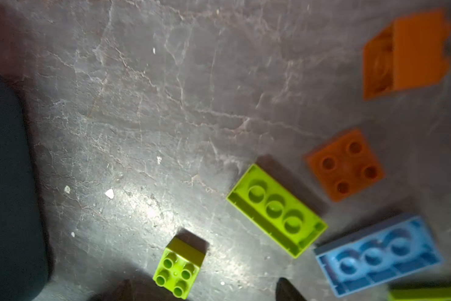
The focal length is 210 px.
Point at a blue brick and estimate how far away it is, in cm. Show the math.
Position in the image: (378, 254)
Edges: (367, 227), (388, 281)
Span in pixels = sqrt((388 - 367)^2 + (281 - 227)^2) = 58 px
Physical span: about 3.6 cm
Distance = focal length * physical span / span in pixels = 210 * 3.6 / 58 = 13.0 cm
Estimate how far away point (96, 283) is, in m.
0.21
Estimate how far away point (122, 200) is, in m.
0.19
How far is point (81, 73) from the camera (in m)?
0.18
